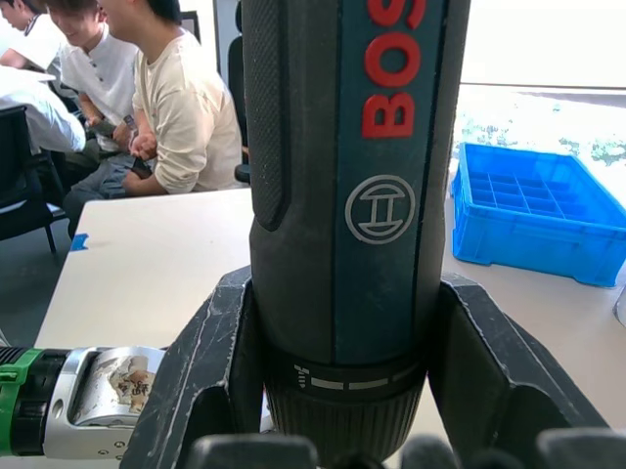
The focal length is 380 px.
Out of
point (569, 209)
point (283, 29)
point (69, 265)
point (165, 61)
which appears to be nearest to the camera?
point (283, 29)

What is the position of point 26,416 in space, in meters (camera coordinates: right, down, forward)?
(-0.149, 0.096, 0.193)

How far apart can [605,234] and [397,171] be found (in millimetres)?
485

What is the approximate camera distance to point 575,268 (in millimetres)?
451

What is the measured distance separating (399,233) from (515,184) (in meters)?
0.642

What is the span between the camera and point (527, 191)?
1.983 ft

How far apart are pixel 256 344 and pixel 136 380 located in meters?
0.170

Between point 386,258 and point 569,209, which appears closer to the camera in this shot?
point 386,258

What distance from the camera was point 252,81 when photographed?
62 millimetres

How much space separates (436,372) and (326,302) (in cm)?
3.2

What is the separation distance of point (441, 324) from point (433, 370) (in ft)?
0.039

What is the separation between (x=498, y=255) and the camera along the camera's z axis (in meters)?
0.469

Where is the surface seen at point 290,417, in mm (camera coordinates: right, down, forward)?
(-5, 40, 80)

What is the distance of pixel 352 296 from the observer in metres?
0.064

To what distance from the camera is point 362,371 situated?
0.233ft

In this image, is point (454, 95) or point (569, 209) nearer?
point (454, 95)

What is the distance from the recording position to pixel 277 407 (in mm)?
82

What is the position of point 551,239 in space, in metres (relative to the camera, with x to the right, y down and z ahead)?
(0.276, 0.011, 0.440)

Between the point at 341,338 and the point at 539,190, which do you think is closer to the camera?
the point at 341,338

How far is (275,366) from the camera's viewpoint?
0.251ft

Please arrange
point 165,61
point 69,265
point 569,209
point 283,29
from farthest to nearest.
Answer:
1. point 165,61
2. point 569,209
3. point 69,265
4. point 283,29

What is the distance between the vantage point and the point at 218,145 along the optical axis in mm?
1092

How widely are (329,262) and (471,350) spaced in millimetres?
29
